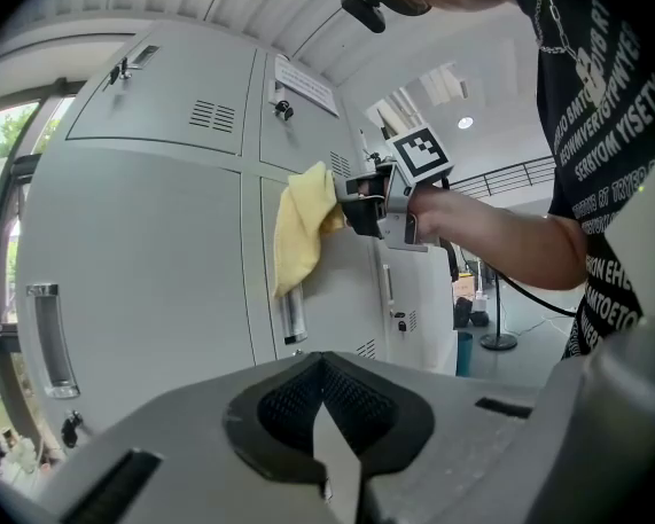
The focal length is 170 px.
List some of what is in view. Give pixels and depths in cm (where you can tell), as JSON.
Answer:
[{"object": "door", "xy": [143, 274]}, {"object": "cloth", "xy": [301, 223], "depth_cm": 24.0}]

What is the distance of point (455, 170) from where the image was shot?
4902 mm

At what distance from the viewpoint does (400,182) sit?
0.19m

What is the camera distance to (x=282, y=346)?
22.5 centimetres

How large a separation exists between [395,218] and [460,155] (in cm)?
721.7

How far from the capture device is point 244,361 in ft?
0.60

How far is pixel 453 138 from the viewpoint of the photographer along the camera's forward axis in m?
4.39

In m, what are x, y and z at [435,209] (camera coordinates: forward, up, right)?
(0.205, 0.070, 0.142)

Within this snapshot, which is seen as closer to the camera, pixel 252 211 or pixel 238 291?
pixel 238 291

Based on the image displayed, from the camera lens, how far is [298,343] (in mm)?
245

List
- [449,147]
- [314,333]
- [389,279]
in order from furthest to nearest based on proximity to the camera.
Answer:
[449,147] > [389,279] > [314,333]

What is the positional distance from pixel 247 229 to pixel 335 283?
0.18m

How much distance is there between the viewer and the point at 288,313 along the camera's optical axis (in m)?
0.24

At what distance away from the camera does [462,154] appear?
4520mm

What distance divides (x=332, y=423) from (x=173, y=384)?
0.28m

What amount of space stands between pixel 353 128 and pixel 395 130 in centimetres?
500.4

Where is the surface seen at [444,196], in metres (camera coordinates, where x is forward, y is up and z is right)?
(0.197, 0.086, 0.153)

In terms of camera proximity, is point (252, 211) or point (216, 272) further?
point (252, 211)
